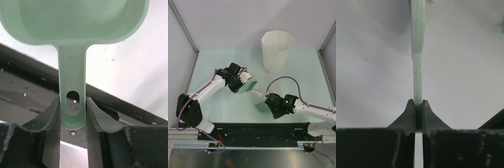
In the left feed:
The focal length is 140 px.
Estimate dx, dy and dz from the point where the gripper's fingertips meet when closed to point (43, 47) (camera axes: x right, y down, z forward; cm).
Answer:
(-4.8, -7.1, 4.8)

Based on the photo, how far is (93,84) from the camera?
23.3 cm

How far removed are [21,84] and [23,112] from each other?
2.48 inches

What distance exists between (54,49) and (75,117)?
111mm

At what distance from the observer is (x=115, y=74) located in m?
0.223

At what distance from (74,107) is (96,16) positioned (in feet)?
0.529

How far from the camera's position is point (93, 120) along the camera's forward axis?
8.6cm

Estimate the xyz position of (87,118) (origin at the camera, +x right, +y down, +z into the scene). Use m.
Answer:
(0.003, 0.030, 0.120)

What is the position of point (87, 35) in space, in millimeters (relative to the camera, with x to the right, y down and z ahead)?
(4, -52, 145)

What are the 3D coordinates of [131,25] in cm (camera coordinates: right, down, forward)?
(4.5, -5.6, 13.4)

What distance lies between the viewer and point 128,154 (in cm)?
3.8

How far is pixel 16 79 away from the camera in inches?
8.69

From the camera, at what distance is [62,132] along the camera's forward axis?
28.7cm

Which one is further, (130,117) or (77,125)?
(130,117)

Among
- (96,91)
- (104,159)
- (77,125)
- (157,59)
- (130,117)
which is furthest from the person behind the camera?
(130,117)

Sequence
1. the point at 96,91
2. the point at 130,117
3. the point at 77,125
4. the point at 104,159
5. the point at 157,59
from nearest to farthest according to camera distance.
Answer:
the point at 104,159 → the point at 77,125 → the point at 157,59 → the point at 96,91 → the point at 130,117

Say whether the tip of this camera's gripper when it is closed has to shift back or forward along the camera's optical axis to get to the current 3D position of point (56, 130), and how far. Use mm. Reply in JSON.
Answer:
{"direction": "back", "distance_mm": 55}

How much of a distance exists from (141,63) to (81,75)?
0.121 metres

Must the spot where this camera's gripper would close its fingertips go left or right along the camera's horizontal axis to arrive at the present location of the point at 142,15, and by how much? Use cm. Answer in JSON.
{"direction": "right", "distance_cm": 6.4}

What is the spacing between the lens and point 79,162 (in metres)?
0.364

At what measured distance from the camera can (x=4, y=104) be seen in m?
0.246

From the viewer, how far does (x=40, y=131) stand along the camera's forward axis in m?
0.060

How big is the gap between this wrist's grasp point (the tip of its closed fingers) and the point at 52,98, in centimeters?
10.5

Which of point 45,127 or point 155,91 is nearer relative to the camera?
point 45,127

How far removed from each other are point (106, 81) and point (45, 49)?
11.0 cm

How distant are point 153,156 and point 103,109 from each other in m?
0.237

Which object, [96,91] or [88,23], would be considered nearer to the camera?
[88,23]
